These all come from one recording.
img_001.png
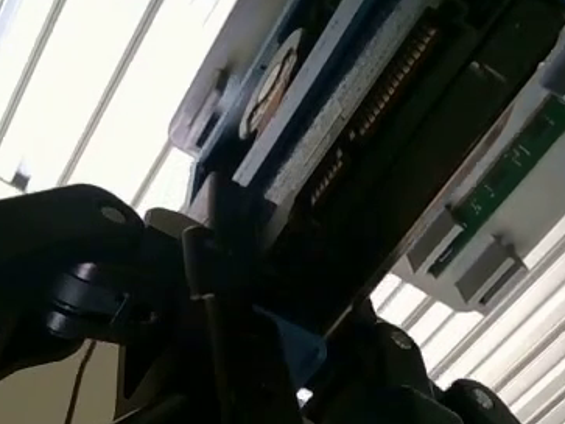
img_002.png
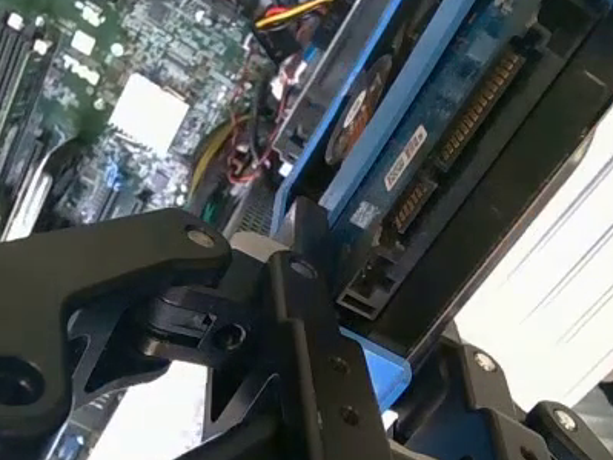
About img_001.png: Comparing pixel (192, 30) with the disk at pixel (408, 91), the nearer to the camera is the disk at pixel (408, 91).
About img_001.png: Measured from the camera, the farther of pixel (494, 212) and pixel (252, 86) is pixel (494, 212).
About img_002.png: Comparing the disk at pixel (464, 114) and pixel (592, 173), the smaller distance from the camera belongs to the disk at pixel (464, 114).
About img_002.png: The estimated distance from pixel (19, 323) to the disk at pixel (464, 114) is 8.0 centimeters.
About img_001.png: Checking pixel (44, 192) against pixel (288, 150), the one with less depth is pixel (44, 192).
